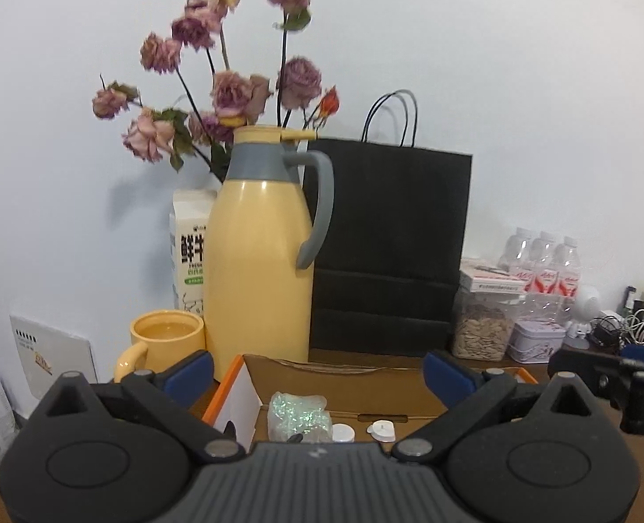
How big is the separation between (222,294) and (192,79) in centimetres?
47.6

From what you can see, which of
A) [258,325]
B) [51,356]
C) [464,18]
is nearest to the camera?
[258,325]

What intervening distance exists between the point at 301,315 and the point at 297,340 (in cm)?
3.3

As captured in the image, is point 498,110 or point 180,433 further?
point 498,110

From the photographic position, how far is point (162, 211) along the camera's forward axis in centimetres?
61.8

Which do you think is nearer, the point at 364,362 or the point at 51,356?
the point at 364,362

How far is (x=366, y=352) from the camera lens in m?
0.52

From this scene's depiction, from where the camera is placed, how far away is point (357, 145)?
47.5 centimetres

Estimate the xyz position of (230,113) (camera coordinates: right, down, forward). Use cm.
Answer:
(-11.2, -18.4, 36.9)

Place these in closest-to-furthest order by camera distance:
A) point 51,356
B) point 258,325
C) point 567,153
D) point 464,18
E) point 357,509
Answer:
point 357,509, point 258,325, point 464,18, point 567,153, point 51,356

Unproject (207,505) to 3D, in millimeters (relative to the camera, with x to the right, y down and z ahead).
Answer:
(-19, 39, 40)

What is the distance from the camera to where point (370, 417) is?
0.34 metres

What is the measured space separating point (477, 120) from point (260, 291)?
1.665 ft

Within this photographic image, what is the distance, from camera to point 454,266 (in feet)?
1.57

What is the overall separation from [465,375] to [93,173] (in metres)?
0.81

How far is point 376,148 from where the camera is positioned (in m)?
0.47

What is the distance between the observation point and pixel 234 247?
0.35 metres

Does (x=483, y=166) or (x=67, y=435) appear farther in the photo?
(x=483, y=166)

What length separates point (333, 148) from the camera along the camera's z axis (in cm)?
47.8

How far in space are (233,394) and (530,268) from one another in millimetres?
570

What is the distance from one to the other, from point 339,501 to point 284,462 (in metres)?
0.01

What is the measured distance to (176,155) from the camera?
1.375 ft

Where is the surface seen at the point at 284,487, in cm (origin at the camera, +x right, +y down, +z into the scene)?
(-0.6, 3.9, 4.6)
